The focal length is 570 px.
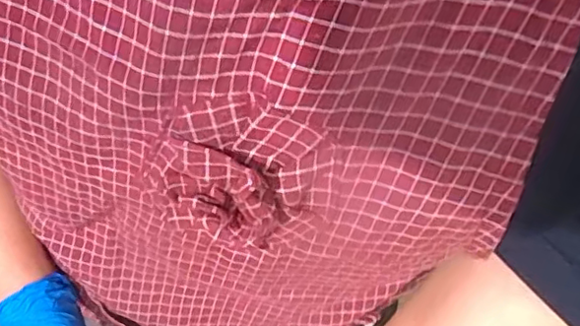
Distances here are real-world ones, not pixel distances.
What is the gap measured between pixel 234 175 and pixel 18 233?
187 mm

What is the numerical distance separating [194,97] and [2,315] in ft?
0.710

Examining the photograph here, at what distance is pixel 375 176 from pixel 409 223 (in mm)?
25

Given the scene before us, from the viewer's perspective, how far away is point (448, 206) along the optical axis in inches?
8.57

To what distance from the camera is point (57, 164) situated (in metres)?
0.227

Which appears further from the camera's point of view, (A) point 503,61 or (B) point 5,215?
(B) point 5,215

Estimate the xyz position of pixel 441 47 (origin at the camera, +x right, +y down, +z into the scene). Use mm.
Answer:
(42, -33, 183)

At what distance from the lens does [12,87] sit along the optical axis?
0.659ft

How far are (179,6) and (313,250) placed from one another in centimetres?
12.1

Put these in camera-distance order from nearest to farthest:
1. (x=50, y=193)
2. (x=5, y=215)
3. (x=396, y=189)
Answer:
1. (x=396, y=189)
2. (x=50, y=193)
3. (x=5, y=215)

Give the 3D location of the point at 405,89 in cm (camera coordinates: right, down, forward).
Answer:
(3.3, -2.2, 19.1)

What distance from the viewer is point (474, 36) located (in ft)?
0.600

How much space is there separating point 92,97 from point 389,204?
113 mm

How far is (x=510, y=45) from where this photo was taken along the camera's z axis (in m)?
0.183

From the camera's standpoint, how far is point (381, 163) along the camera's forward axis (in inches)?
8.24

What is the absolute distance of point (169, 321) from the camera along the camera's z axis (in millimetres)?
321

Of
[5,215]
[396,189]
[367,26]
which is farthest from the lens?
[5,215]

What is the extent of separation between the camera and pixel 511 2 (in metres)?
0.177

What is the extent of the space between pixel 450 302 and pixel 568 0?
208 millimetres

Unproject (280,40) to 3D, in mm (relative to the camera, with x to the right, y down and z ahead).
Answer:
(-4, -37, 179)

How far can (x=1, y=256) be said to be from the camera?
0.312 metres

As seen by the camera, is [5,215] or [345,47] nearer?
[345,47]

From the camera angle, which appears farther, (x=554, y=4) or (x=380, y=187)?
(x=380, y=187)
